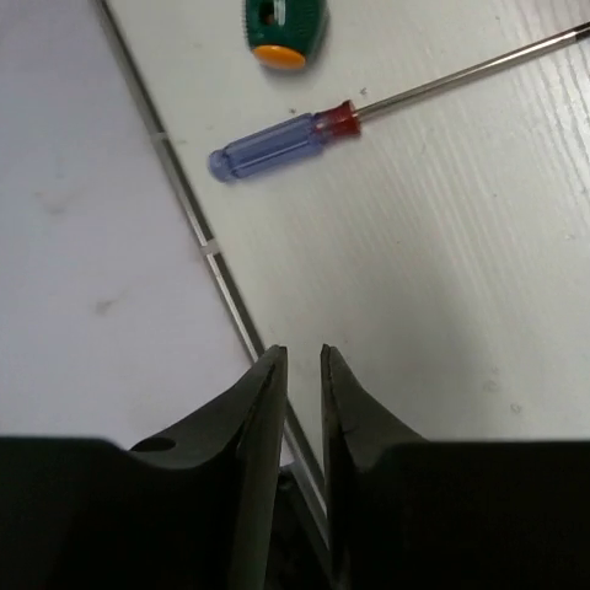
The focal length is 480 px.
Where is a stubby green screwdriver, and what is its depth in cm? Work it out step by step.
Position in the image: (287, 27)
Edges: (245, 35), (322, 35)
Apparent size = 322 - 245 = 77 px
Real size: about 3.2 cm
Depth = focal length * real size / apparent size = 480 * 3.2 / 77 = 19.9 cm
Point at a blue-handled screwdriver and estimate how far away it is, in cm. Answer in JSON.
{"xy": [299, 138], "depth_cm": 21.6}
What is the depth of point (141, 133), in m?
0.253
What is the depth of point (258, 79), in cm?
22.7
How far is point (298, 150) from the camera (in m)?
0.219
